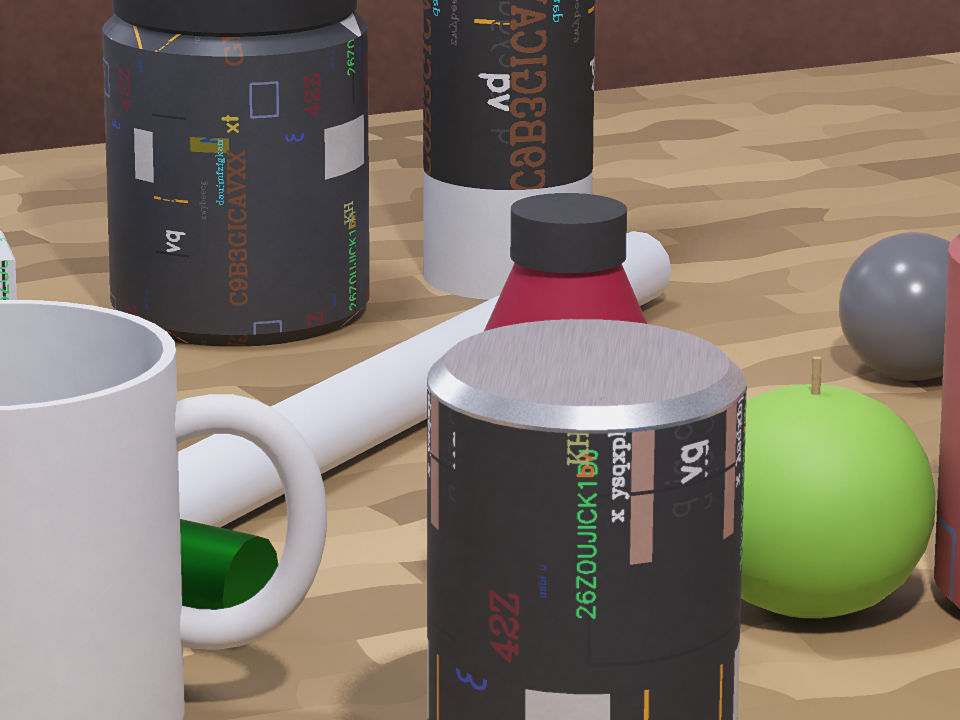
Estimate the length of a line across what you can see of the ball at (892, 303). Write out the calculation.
Physical span ≈ 4.6 cm
Edges: (888, 376), (896, 234)
Span in the image = √((896 − 888)² + (376 − 234)²) = 142 px
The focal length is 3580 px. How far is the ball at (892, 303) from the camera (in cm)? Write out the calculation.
Distance from the camera = focal length × physical span / span in the image = 3580 × 4.6 / 142 = 116.0 cm
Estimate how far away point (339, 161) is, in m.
1.194
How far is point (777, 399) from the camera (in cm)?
96.1
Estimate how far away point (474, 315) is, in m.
1.150
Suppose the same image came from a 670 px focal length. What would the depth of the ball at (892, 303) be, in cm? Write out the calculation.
Distance from the camera = focal length × physical span / span in the image = 670 × 4.6 / 142 = 21.7 cm
